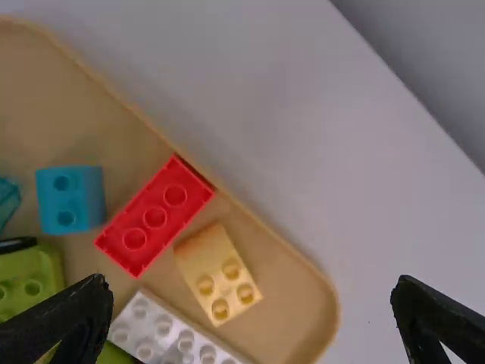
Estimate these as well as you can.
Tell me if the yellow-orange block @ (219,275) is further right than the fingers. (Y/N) N
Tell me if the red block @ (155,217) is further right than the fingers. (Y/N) N
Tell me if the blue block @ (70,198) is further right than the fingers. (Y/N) N
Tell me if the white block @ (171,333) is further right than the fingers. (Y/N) N
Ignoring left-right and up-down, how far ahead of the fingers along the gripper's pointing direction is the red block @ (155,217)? 73 millimetres
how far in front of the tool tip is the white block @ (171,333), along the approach 46 millimetres
